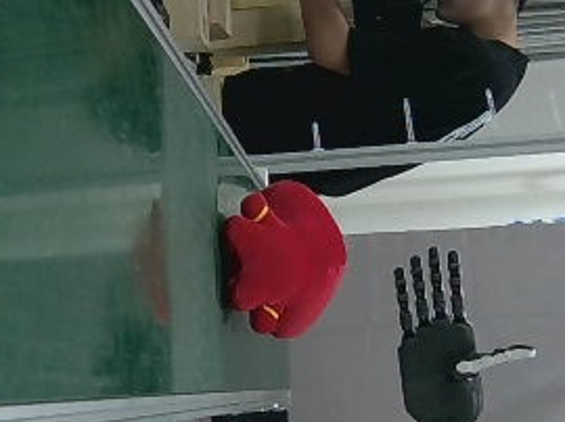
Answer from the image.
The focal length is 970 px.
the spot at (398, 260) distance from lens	67.4in.
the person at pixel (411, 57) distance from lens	73.3in.
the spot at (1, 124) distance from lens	15.0in.
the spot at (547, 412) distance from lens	64.5in.
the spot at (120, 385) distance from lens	21.0in.
